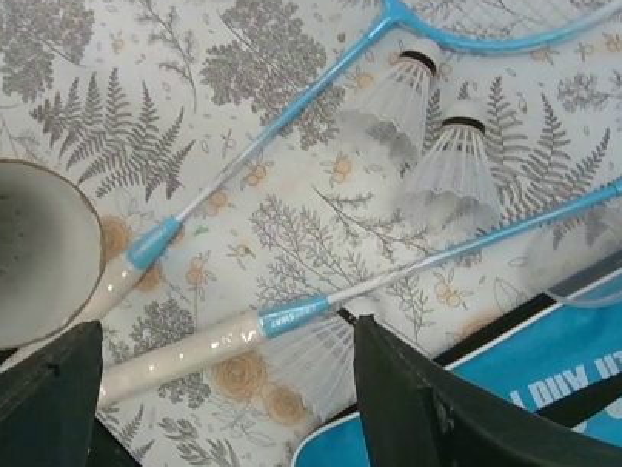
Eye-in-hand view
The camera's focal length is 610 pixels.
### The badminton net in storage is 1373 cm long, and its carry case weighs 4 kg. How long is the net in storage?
The net in storage is 1373 cm long.

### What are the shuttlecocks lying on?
The shuttlecocks are lying on a white cloth with a floral and fern pattern.

### In this image, how far are the gripper's fingertips from the blue bag located at (602, 390)?
290 mm.

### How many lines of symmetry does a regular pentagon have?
A regular pentagon has five lines of symmetry.

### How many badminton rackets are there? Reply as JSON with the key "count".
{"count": 2}

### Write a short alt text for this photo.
Badminton gear with blue and white handles and shafts lies on a floral-patterned cloth beside a blue bag.

